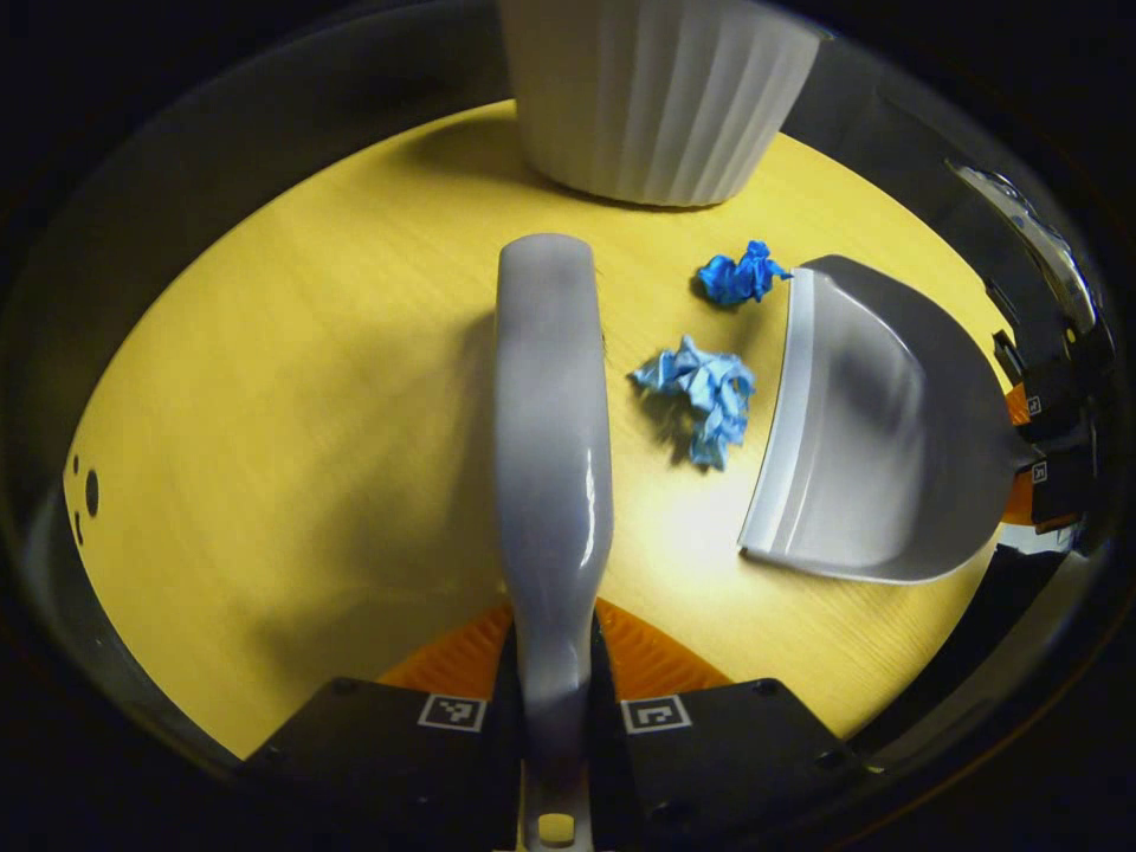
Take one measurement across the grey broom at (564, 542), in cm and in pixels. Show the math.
Actual size ≈ 3.3 cm
Edge pixels: (499, 545), (611, 541)
Apparent size = √((611 − 499)² + (545 − 541)²) = 112 px
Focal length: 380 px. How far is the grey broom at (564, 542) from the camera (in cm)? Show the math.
Distance from the camera = focal length × actual size / apparent size = 380 × 3.3 / 112 = 11.2 cm
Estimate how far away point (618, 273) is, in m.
0.203
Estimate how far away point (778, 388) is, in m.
0.181
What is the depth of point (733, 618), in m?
0.146
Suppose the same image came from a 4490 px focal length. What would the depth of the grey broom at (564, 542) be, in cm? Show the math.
Distance from the camera = focal length × actual size / apparent size = 4490 × 3.3 / 112 = 132.3 cm
